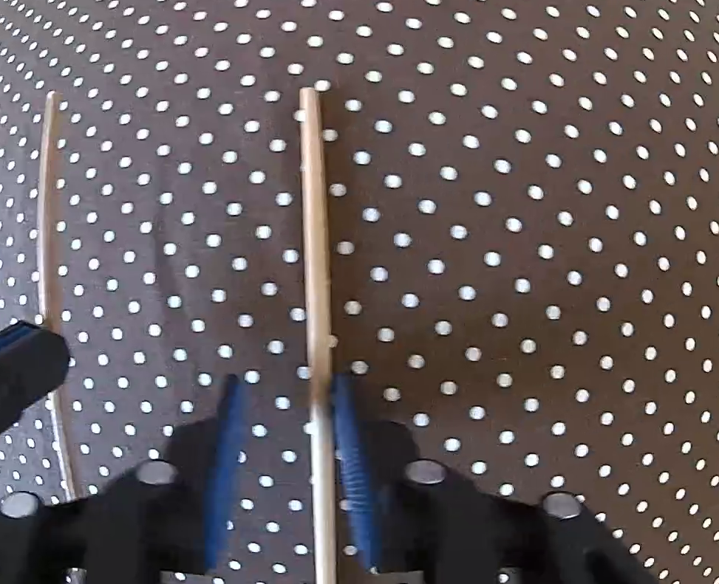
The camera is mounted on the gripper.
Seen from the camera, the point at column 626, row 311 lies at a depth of 11.7cm.
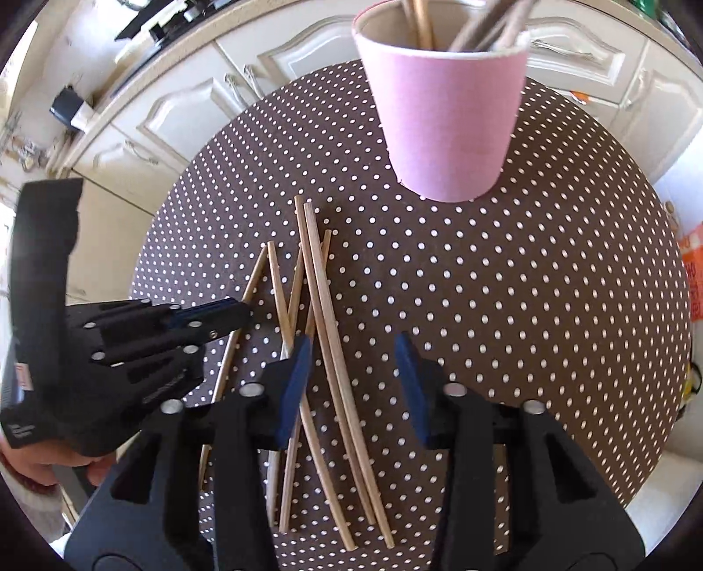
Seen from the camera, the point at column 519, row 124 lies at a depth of 16.2cm.
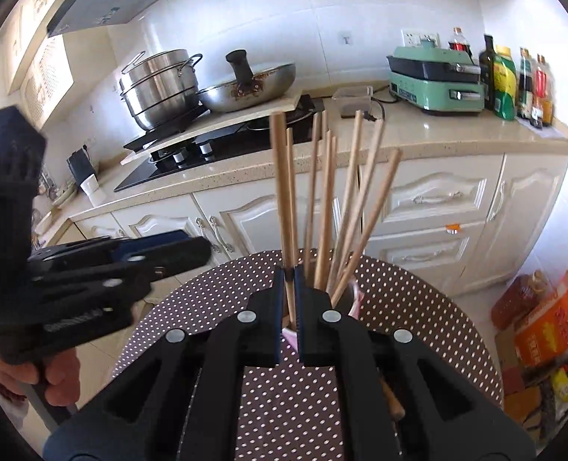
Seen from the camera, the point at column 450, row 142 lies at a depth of 35.3cm.
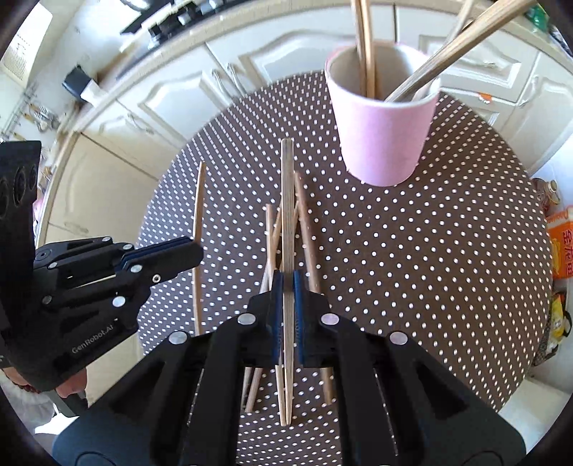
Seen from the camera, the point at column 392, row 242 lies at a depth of 16.2cm.
